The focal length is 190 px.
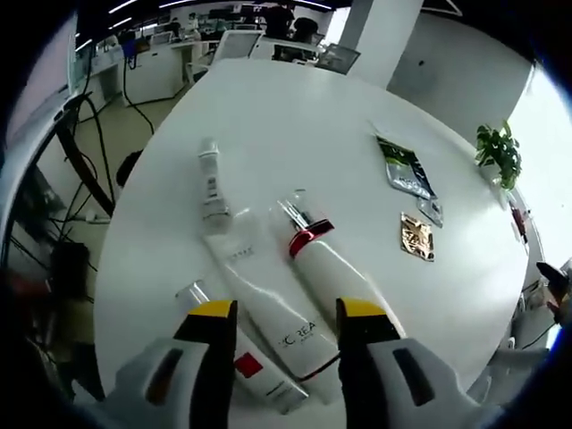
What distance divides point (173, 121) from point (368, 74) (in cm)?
289.2

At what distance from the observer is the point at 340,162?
267 millimetres

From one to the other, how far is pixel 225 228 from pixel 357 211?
0.154 meters

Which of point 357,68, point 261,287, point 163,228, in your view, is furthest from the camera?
point 357,68

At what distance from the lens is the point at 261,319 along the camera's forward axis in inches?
4.80

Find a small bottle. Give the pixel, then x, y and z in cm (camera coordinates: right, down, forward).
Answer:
(213, 185), at (-7.1, -2.7, 16.4)

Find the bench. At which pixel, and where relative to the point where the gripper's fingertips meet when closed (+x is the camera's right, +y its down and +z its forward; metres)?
(294, 133), offset (0.010, -0.182, 0.163)

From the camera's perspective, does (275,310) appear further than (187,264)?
No

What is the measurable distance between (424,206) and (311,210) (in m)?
0.221

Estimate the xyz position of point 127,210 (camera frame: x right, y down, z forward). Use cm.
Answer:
(-18.8, -0.5, 15.8)

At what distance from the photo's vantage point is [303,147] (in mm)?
271

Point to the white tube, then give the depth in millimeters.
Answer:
[271, 299], 131 millimeters

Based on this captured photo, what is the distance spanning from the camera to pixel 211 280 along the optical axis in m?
0.146

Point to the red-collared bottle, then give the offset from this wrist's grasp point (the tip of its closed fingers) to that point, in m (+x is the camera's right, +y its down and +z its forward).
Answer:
[324,264], offset (0.030, -0.012, 0.016)

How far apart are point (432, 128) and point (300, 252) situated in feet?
2.944

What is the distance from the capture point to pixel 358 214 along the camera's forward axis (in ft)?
0.715

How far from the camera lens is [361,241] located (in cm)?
19.7

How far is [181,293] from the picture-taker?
0.130m

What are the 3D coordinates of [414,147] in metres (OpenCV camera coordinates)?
(0.321, -0.174, 0.385)

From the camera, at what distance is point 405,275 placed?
183mm

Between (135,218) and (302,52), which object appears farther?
(302,52)
